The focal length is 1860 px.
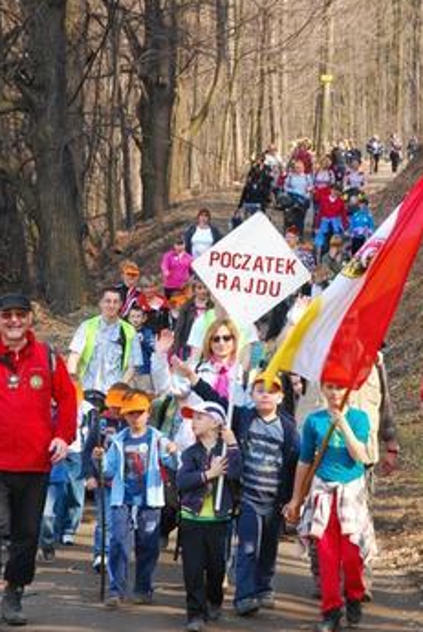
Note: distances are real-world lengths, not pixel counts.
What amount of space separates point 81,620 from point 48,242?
23.0 m

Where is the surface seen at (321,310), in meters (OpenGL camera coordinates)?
(0.67, 0.03, -11.26)

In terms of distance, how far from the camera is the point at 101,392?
1422cm

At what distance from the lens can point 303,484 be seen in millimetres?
10788

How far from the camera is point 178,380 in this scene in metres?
13.6

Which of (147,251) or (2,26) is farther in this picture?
(147,251)

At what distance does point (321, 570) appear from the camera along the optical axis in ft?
34.8

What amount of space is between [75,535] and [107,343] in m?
1.49

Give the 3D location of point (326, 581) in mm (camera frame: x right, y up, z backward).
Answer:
(652, -1501, -10524)

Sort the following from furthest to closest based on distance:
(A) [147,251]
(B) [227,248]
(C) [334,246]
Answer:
(A) [147,251] → (C) [334,246] → (B) [227,248]

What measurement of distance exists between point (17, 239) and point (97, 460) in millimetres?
24297

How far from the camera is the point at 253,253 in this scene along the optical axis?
15.1 m

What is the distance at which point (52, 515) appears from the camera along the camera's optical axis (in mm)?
13304

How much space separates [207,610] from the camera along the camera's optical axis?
10.8 meters

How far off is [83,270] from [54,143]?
8.56 ft

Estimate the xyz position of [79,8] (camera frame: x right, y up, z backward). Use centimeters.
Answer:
(-232, 541, -3273)

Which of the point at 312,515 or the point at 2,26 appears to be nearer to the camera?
the point at 312,515

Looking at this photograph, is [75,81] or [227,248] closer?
[227,248]

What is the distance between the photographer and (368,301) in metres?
10.8

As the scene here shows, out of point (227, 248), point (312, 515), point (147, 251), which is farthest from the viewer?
point (147, 251)

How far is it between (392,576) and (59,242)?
21304mm

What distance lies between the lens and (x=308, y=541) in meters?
10.9

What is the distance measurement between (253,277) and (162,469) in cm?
325
